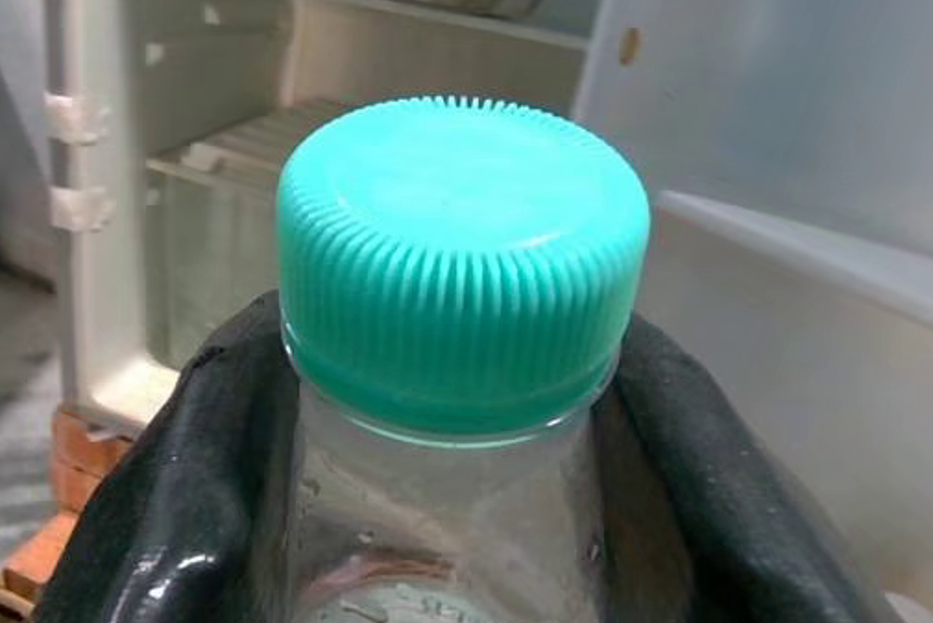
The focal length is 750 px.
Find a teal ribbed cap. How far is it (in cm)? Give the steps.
Pixel: (462, 237)
Endpoints: (281, 266), (640, 266)
Apparent size = 640 − 281 = 359 px
Physical size ≈ 3.2 cm
Depth = focal length × physical size ÷ apparent size = 750 × 3.2 ÷ 359 = 6.7 cm
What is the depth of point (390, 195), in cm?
6.5
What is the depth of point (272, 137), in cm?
71.1
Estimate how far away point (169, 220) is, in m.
0.702
